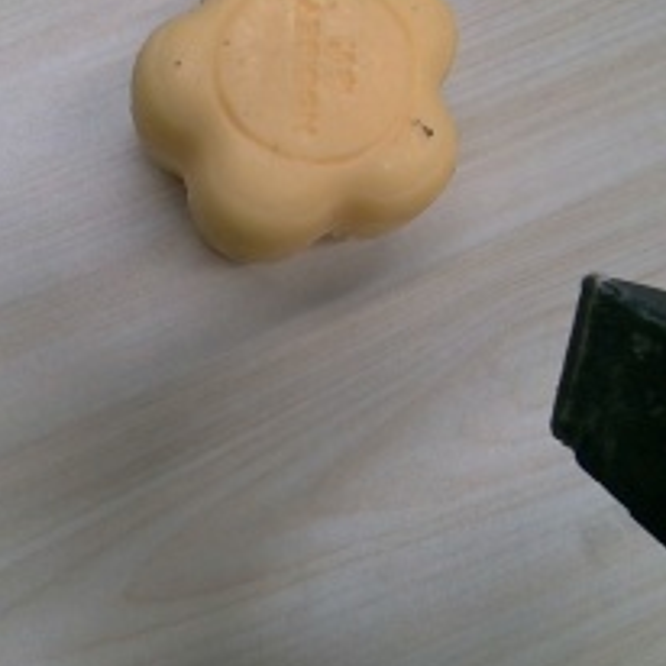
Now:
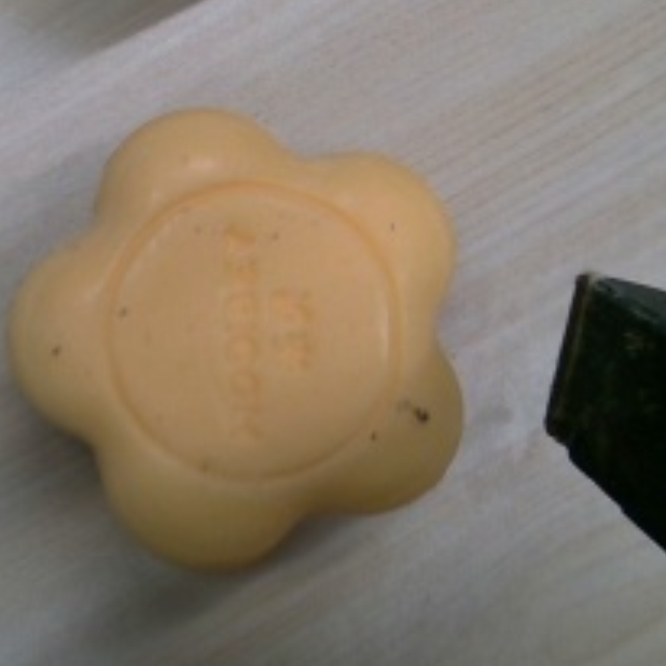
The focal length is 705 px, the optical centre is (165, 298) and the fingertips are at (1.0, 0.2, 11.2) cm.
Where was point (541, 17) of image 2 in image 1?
out of view
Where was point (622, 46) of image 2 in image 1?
out of view
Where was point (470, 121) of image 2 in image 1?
[471, 5]
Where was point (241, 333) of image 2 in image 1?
[306, 66]
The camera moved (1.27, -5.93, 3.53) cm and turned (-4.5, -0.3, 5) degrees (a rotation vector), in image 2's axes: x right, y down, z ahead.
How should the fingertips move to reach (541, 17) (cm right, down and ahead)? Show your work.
Same point in image 1: out of view, so can't triangulate
Depth by eye ≈ 13.2 cm
Right of the camera = (x − centre x) × depth ÷ focal length = (541 − 165) × 13.2 ÷ 705 = 7.0 cm
Down from the camera = (y − centre y) × depth ÷ focal length = (17 − 298) × 13.2 ÷ 705 = -5.3 cm
From the fingertips = (right, down, depth) − fingertips = (7.0, -5.3, 13.2) − (1.0, 0.2, 11.2) = (6.0, -5.5, 2.0) cm
Between the fingers? no
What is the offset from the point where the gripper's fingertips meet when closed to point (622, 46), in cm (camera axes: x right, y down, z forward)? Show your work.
Same point in image 1: out of view, so can't triangulate
Depth by eye ≈ 13.2 cm
Right of the camera ≈ 8.7 cm
Down from the camera ≈ -4.8 cm
From the fingertips = (right, down, depth) − fingertips = (8.7, -4.8, 13.2) − (1.0, 0.2, 11.2) = (7.7, -5.0, 2.0) cm
Between the fingers? no
